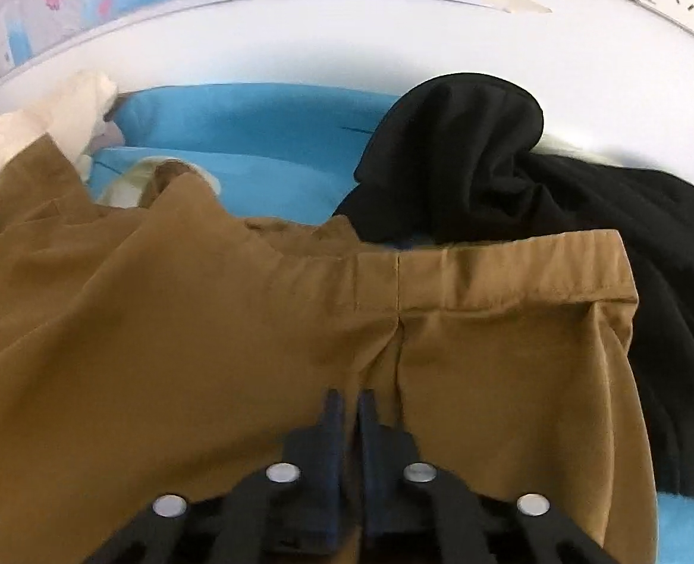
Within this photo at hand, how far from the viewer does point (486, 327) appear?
0.399ft

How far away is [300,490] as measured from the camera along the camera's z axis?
0.226 ft

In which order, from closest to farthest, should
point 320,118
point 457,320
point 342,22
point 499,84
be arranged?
1. point 457,320
2. point 499,84
3. point 342,22
4. point 320,118

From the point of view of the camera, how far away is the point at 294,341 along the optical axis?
0.123 metres

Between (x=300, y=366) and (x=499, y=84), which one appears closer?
(x=300, y=366)

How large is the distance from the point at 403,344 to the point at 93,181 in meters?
0.332

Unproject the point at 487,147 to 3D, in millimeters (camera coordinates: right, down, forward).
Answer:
(70, -69, 166)

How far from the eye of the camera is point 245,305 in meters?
0.130

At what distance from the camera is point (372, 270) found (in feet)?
0.438

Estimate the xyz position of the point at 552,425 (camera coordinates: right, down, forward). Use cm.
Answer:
(6.5, 4.3, 9.5)

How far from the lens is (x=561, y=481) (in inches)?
3.19

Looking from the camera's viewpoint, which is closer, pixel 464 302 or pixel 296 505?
pixel 296 505

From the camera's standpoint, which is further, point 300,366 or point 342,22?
point 342,22

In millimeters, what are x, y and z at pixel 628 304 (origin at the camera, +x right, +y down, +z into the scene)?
(113, 6, 114)

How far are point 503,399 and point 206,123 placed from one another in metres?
0.351

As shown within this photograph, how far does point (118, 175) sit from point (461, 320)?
0.318 metres

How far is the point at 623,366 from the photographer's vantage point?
10.3 cm

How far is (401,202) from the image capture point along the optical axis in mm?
180

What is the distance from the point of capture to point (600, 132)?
0.724 feet

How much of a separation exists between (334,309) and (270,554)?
87mm

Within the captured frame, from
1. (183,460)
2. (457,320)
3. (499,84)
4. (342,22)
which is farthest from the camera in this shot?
(342,22)

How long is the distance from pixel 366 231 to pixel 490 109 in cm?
9.4

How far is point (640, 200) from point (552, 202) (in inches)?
3.31
